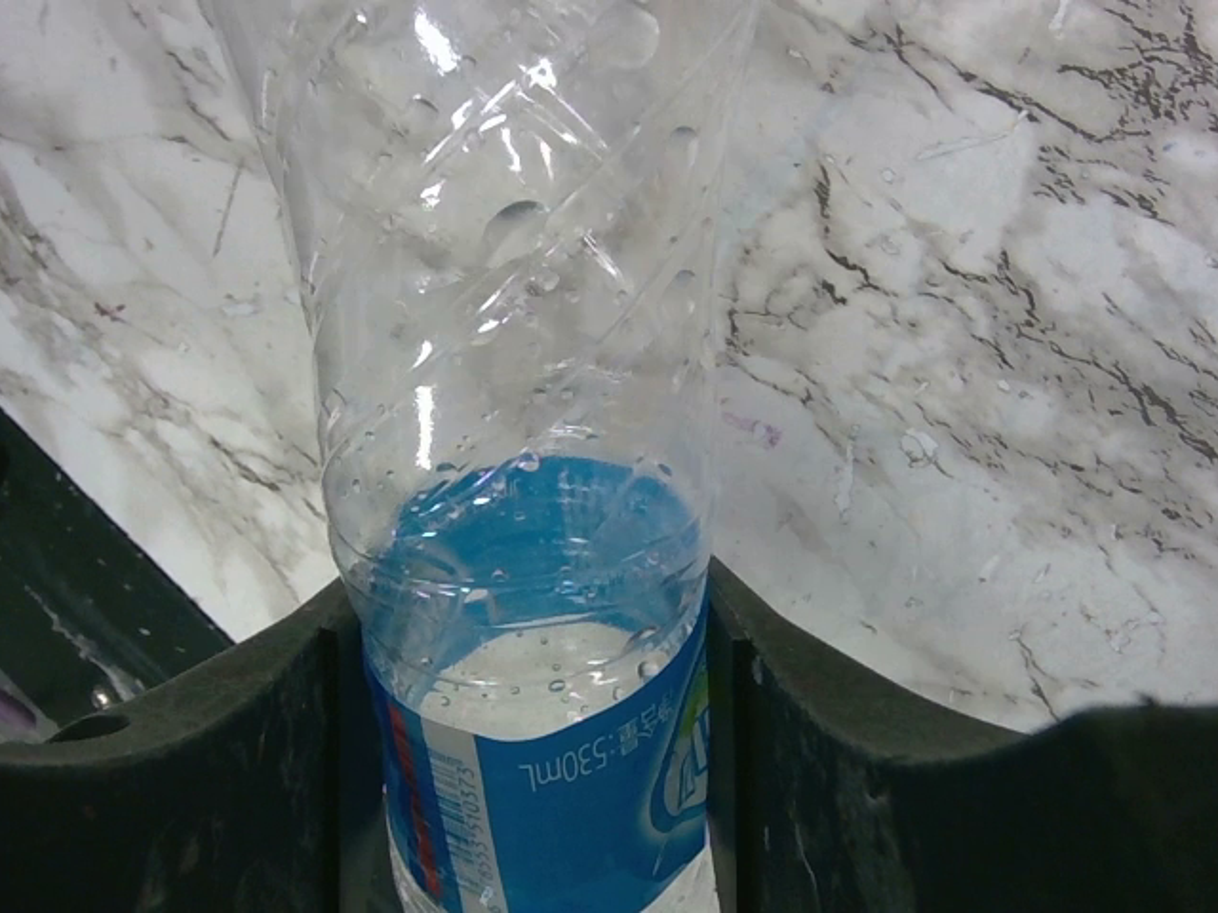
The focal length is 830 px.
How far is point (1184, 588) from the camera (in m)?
0.168
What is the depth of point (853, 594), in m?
0.198
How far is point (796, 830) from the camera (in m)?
0.075
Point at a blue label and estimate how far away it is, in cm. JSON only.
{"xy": [552, 822], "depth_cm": 9.7}
